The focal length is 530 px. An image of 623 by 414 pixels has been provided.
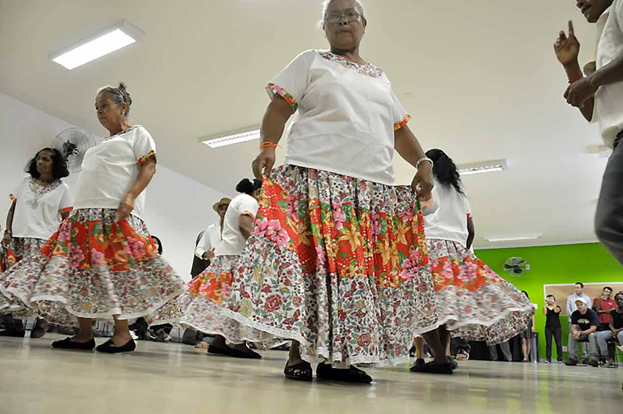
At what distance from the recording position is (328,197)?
1842 mm

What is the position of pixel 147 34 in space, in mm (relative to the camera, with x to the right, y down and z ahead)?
(-1667, -1754, 5336)

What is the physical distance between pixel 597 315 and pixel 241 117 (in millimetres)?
8736

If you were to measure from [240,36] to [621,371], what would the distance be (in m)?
5.65

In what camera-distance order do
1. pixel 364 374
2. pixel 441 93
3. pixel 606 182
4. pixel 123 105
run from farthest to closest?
pixel 441 93
pixel 123 105
pixel 364 374
pixel 606 182

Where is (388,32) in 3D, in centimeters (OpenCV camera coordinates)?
(74, -168, 509)

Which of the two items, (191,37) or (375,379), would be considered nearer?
(375,379)

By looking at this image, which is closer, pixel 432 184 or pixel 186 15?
pixel 432 184

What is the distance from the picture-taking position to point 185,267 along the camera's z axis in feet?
32.7

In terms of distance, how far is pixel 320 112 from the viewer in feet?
6.37

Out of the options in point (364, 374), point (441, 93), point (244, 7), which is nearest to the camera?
point (364, 374)

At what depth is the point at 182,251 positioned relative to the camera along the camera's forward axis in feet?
32.6

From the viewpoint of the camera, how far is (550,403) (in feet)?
4.76

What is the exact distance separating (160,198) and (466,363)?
20.1 ft

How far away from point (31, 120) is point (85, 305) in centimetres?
556

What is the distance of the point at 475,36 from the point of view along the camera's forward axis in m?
5.07

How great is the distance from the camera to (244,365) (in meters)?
2.71

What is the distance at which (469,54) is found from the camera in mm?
5430

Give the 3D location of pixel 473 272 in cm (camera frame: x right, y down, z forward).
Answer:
(98, 40, 319)

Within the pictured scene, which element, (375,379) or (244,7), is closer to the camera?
(375,379)

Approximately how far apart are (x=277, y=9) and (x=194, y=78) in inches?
70.3

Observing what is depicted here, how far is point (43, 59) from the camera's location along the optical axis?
607 cm

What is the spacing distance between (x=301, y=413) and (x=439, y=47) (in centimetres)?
492
